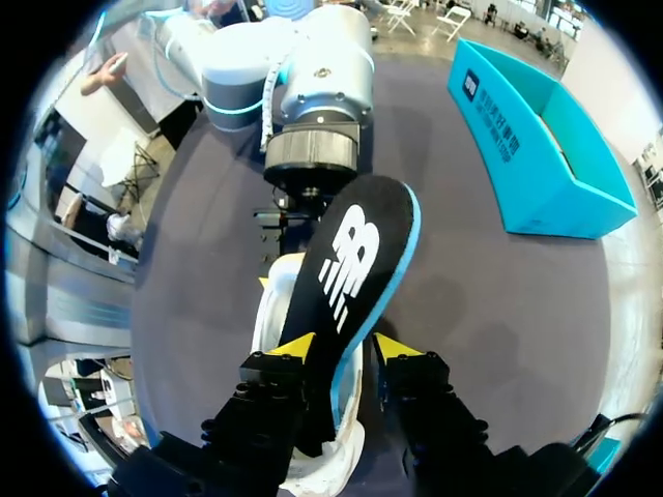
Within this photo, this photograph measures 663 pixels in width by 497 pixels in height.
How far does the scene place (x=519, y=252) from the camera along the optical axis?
232mm

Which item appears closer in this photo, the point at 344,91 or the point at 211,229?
the point at 344,91

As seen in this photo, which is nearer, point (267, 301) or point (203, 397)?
point (267, 301)

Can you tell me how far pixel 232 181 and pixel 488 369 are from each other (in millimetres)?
454

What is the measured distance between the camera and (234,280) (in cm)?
25.7

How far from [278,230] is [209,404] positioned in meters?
0.267

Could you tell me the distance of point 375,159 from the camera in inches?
11.46

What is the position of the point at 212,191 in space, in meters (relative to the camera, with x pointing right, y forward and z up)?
(-0.224, 0.307, 0.107)

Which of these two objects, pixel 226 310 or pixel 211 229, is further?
pixel 211 229

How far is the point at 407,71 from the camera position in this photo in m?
0.374

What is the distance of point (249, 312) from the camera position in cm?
24.4

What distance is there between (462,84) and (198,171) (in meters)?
0.536

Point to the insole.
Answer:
(352, 269)

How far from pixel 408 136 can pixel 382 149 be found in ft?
0.183

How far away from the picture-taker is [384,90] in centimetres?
34.8

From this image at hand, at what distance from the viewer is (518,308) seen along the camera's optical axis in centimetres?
21.2

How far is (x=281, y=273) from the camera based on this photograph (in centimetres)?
14.2

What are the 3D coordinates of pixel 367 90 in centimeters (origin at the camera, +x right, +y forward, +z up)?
(2.0, 16.7, 15.9)
